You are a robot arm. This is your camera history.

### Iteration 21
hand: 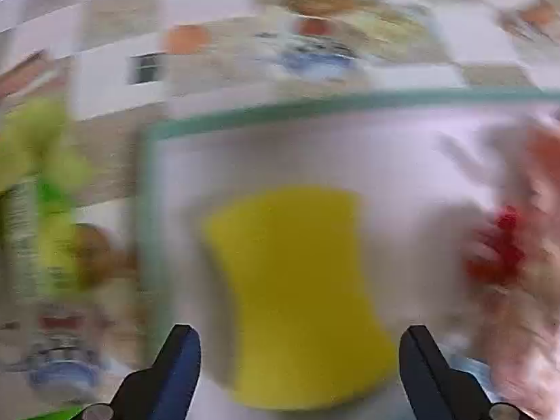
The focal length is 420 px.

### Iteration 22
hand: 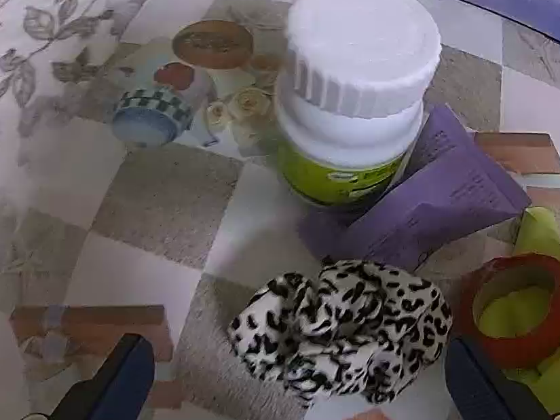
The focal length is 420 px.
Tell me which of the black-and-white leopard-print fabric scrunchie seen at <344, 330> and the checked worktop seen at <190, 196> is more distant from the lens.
The checked worktop

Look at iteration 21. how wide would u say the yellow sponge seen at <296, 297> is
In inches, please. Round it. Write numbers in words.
Two inches

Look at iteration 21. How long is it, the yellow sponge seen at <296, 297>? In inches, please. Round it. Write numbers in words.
Four inches

